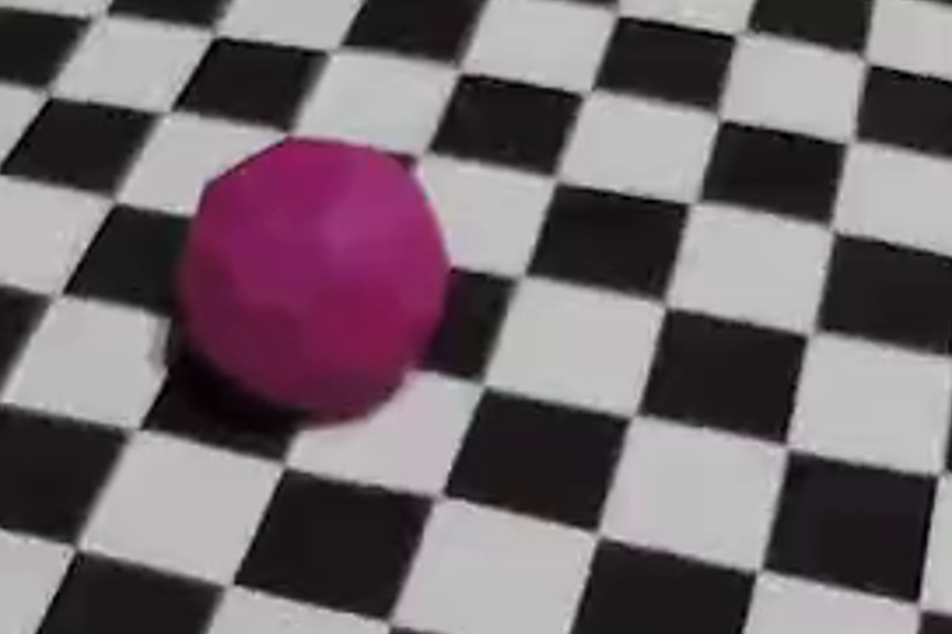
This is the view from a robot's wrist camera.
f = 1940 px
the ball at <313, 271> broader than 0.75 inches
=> Yes.
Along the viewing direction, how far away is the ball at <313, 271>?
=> 223 millimeters.
